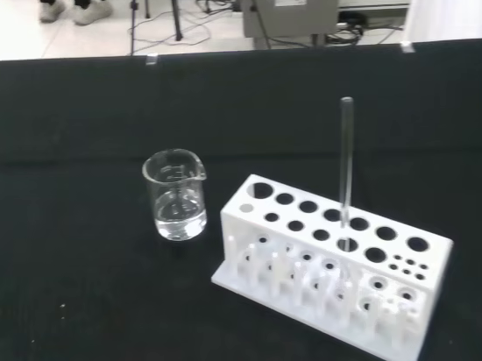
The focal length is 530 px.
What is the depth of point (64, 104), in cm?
94.0
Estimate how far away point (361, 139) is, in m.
0.819
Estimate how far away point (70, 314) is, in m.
0.594
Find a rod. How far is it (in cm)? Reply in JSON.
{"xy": [344, 169], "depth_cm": 49.5}
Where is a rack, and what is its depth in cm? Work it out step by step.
Location: (331, 259)
Endpoints: (223, 234), (435, 305)
Span in the image = sqrt((435 - 223)^2 + (305 - 234)^2) = 224 px
Actual span: about 23.3 cm
Distance from the camera = focal length * actual span / span in the image = 530 * 23.3 / 224 = 55.1 cm
